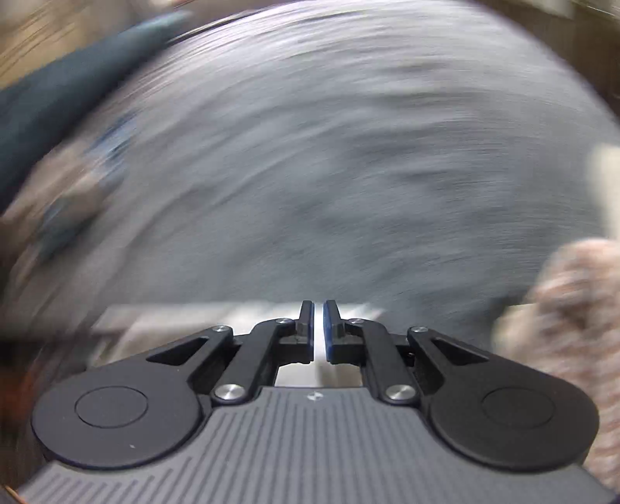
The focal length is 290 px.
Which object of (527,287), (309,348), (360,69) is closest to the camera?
(309,348)

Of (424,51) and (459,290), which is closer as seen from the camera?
(459,290)

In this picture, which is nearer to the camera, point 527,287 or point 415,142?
point 527,287

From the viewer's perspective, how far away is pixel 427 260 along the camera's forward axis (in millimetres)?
236

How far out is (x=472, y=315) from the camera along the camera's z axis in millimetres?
202

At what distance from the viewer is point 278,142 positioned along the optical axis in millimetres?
350

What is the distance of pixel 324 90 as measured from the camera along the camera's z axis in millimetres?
408

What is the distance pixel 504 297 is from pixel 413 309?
0.08 m

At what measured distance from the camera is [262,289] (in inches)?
9.77

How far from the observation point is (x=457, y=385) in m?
0.06

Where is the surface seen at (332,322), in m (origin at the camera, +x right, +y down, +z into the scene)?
(0.005, 0.027, 0.102)

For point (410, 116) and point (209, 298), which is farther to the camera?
point (410, 116)

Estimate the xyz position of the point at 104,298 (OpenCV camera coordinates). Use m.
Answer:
(-0.251, 0.059, 0.272)

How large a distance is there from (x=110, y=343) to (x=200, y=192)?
0.673 feet

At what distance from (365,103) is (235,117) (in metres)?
0.20

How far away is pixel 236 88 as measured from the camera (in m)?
0.48

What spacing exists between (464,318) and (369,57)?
0.49 meters

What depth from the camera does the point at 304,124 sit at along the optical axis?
0.36 meters

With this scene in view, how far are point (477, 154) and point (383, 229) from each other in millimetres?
160

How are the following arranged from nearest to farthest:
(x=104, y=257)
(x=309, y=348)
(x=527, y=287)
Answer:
1. (x=309, y=348)
2. (x=527, y=287)
3. (x=104, y=257)

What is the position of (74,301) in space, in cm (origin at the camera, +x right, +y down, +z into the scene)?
(-32.4, 7.2, 28.1)

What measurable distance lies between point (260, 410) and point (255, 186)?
0.28 metres

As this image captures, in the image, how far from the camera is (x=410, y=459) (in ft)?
0.13
